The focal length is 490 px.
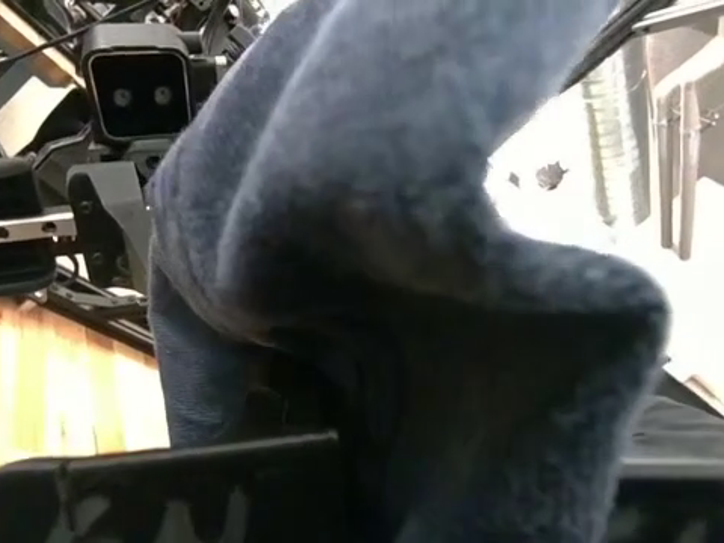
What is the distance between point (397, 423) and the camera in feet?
0.231

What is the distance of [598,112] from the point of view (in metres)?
2.990

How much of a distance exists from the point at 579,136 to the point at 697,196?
732 mm

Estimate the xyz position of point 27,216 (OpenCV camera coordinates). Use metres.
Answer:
(-0.155, -0.026, 0.213)

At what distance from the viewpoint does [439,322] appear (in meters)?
0.064

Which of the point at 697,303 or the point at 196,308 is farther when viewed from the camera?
the point at 697,303

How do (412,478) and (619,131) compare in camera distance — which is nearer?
(412,478)

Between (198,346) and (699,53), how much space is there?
328.5cm

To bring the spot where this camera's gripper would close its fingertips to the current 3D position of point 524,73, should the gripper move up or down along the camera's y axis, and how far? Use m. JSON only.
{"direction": "up", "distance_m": 0.044}

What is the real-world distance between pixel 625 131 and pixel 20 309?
10.484 ft

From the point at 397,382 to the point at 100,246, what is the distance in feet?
0.642

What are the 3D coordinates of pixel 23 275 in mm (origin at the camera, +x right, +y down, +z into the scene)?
(-161, 2, 219)

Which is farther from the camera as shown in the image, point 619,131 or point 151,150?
point 619,131

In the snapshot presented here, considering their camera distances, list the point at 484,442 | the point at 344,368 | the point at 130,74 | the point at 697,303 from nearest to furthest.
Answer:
the point at 484,442 → the point at 344,368 → the point at 130,74 → the point at 697,303

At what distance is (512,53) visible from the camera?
0.060m

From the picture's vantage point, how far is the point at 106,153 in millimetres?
230

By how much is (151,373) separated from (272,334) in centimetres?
65.3

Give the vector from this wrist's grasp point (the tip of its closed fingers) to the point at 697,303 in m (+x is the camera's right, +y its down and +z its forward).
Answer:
(1.789, 0.154, 2.640)

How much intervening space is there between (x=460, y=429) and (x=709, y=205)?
3.482 metres

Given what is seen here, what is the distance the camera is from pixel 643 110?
2.863m

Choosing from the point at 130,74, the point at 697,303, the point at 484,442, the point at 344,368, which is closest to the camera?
the point at 484,442

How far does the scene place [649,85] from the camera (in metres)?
2.808

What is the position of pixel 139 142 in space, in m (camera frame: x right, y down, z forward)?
(-0.112, -0.065, 0.236)

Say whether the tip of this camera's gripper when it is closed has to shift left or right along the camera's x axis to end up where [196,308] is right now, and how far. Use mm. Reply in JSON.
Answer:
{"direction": "left", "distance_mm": 33}

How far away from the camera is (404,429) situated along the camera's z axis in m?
0.069

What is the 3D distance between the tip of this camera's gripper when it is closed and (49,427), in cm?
47.1

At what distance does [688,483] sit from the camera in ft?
0.128
